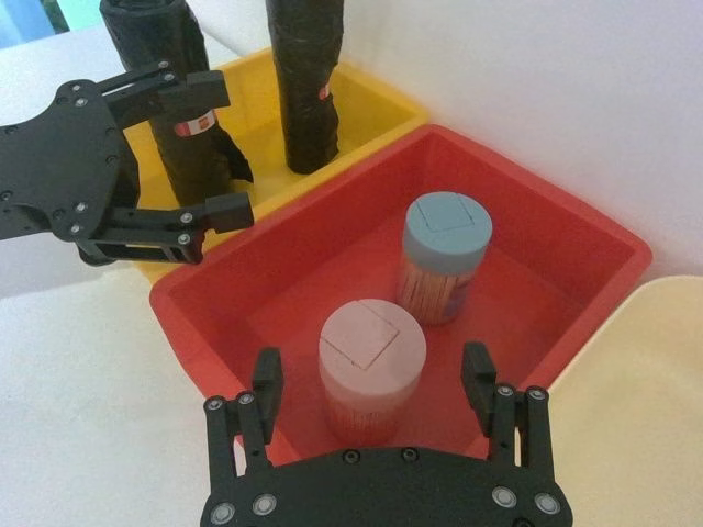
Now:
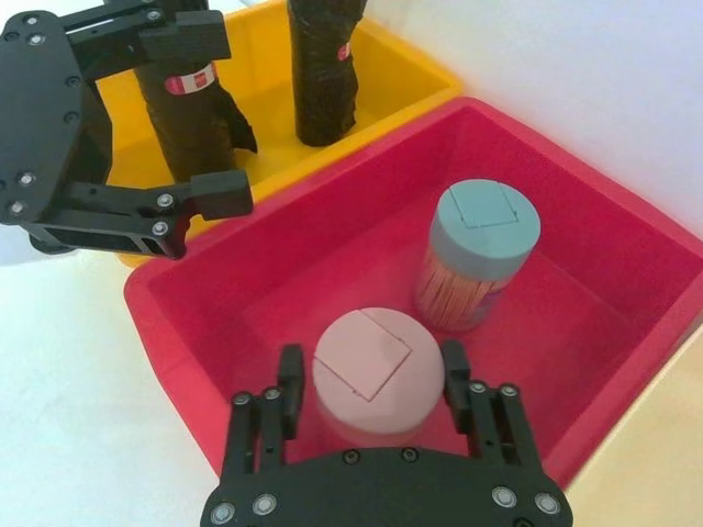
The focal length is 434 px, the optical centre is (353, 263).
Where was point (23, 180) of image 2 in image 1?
[78, 208]
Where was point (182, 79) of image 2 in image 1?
[189, 124]
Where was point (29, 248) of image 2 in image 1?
[57, 275]
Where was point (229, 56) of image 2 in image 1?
[228, 104]
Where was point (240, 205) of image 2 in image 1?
[244, 220]
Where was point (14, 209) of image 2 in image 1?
[73, 230]
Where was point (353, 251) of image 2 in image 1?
[341, 262]
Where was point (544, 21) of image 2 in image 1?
[488, 59]
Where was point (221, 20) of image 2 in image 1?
[222, 78]
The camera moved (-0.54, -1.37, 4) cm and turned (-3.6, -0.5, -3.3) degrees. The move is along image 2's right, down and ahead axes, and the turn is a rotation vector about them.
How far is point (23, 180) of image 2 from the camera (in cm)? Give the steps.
Match in image 1: (78, 208)
Lens distortion: small
With the camera's turn undone = (78, 208) rotated by (3.6, 0.5, 3.3) degrees = (85, 165)
Disparity in x = 85 - 23 = 62 px
Pixels from centre = 85 - 353 = -268 px
Depth = (focal length * move right - pixels from centre * move ahead) / disparity = (434 * (-0.54) - (-268) * 4) / 62 = (-234.36 - (-1072)) / 62 = 837.64 / 62 = 13.5 cm
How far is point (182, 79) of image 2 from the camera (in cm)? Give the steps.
Match in image 1: (189, 124)
Lens distortion: small
With the camera's turn undone = (189, 124) rotated by (3.6, 0.5, 3.3) degrees = (199, 84)
Disparity in x = 199 - 182 = 17 px
Pixels from centre = 199 - 353 = -154 px
Depth = (focal length * move right - pixels from centre * move ahead) / disparity = (434 * (-0.54) - (-154) * 4) / 17 = (-234.36 - (-616)) / 17 = 381.64 / 17 = 22.4 cm
